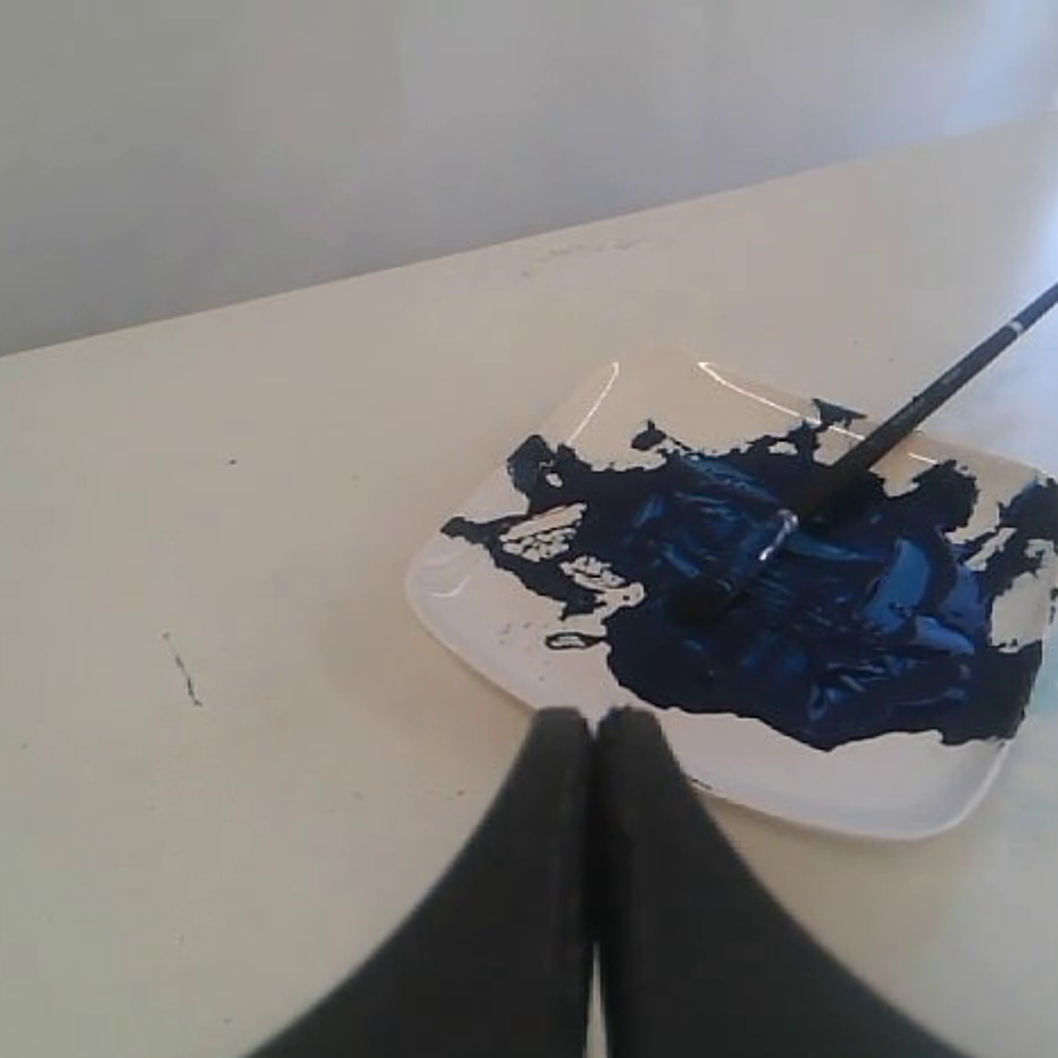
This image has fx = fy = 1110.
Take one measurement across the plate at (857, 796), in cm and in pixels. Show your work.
Physical size ≈ 23.6 cm
Edge pixels: (468, 501), (1028, 682)
Size in pixels = √((1028 - 468)² + (682 - 501)²) = 589 px
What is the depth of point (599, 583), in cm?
46.2
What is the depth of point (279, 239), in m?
0.66
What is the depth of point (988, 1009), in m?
0.34
